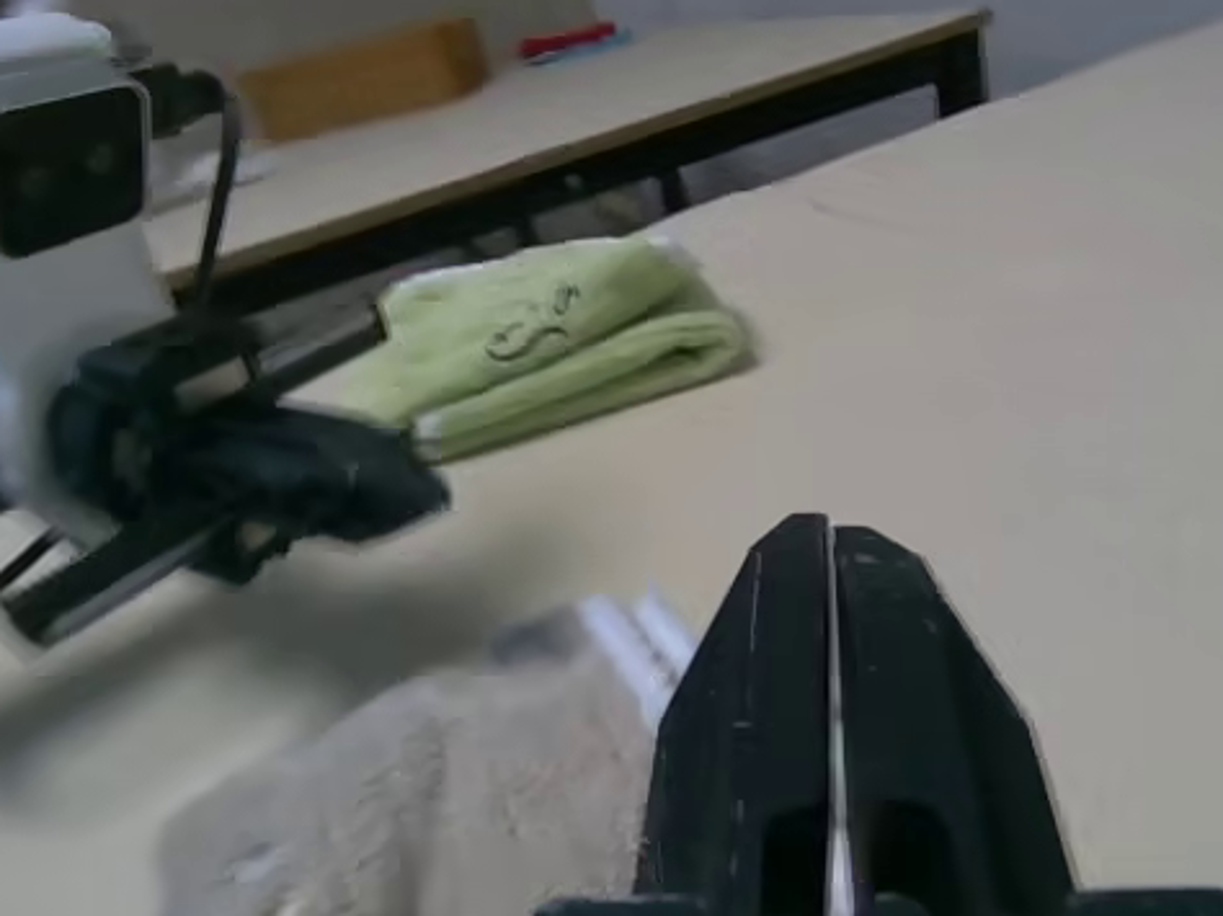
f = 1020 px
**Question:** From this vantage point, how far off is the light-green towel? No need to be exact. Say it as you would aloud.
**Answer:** four hundred forty-five millimetres

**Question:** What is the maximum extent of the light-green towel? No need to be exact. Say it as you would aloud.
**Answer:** one hundred seventy-five millimetres

